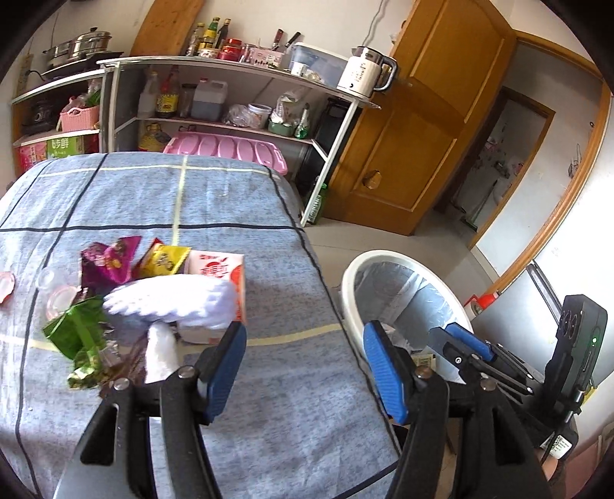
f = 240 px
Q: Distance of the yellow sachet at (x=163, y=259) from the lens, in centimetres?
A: About 17.8 cm.
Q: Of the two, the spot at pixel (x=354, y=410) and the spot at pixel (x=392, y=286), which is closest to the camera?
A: The spot at pixel (x=354, y=410).
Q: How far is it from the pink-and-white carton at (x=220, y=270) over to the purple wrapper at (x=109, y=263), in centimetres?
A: About 9.8 cm.
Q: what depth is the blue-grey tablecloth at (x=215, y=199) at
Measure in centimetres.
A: About 30.7 cm.
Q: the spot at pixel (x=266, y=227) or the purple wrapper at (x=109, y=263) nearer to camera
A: The purple wrapper at (x=109, y=263).
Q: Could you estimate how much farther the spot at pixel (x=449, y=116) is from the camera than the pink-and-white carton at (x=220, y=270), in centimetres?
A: About 77.8 cm.
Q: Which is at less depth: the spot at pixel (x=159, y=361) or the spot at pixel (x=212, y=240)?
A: The spot at pixel (x=159, y=361).
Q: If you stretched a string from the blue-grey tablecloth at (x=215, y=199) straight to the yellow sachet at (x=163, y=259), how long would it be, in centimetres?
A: About 15.5 cm.
